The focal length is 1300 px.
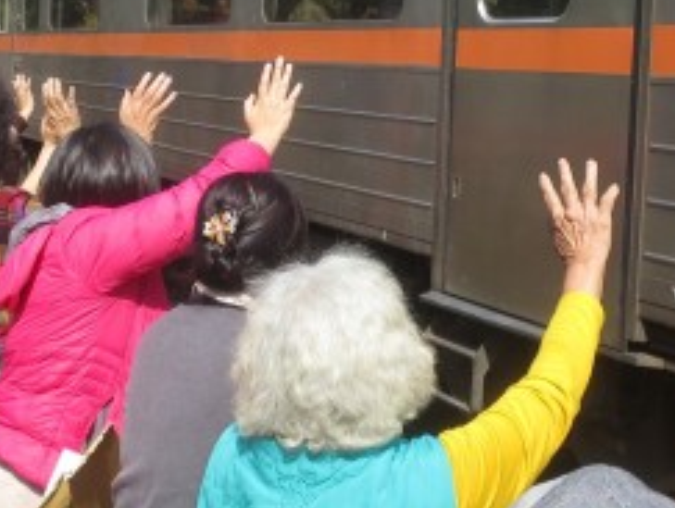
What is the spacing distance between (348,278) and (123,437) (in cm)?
58

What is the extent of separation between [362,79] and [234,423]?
3.63 m

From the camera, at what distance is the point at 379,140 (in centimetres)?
534

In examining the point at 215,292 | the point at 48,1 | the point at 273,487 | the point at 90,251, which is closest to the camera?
the point at 273,487

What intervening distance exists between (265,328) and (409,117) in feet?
11.0

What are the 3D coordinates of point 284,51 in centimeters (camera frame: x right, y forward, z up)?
(-25, 613, 97)

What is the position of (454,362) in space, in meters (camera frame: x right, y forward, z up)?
(0.45, 5.06, -0.41)

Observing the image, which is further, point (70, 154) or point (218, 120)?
point (218, 120)

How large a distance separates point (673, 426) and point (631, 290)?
73 cm

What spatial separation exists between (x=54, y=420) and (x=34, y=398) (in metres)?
0.06

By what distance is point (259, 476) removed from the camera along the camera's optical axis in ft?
6.01

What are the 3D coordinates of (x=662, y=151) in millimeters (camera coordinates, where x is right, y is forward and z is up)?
(952, 3824, 303)

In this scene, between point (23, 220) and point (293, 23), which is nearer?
point (23, 220)

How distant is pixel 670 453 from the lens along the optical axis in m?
4.41

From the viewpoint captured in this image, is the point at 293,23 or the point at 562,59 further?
the point at 293,23

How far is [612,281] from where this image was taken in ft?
13.0

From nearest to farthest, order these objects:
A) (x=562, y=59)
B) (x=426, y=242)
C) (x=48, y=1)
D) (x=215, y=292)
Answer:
1. (x=215, y=292)
2. (x=562, y=59)
3. (x=426, y=242)
4. (x=48, y=1)

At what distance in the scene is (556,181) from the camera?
4.28 metres

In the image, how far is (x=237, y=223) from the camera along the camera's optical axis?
223 centimetres

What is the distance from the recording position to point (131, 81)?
815 centimetres

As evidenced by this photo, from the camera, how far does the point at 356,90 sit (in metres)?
5.48

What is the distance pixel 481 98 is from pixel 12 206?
2.20m

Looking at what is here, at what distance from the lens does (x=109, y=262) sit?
8.70ft
